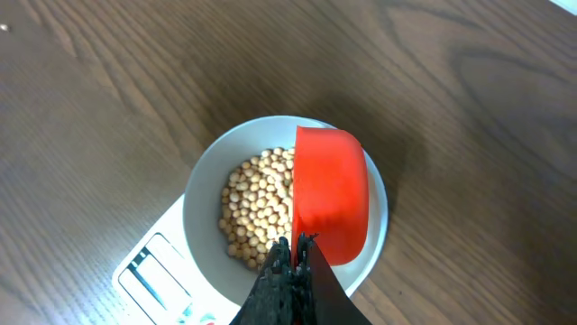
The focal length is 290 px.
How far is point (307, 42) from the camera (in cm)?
29.0
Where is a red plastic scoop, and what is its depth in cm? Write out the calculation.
Location: (331, 183)
Endpoints: (293, 195), (367, 197)
Apparent size = sqrt((367 - 293)**2 + (197 - 195)**2) = 74 px
True size ~ 2.9 cm
Distance from the camera = focal length * true size / apparent size = 290 * 2.9 / 74 = 11.4 cm
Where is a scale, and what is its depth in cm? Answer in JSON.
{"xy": [165, 290], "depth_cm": 23.4}
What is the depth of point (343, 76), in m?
0.280
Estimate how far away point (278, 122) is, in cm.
19.1
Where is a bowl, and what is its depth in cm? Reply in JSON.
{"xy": [263, 134], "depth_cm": 20.1}
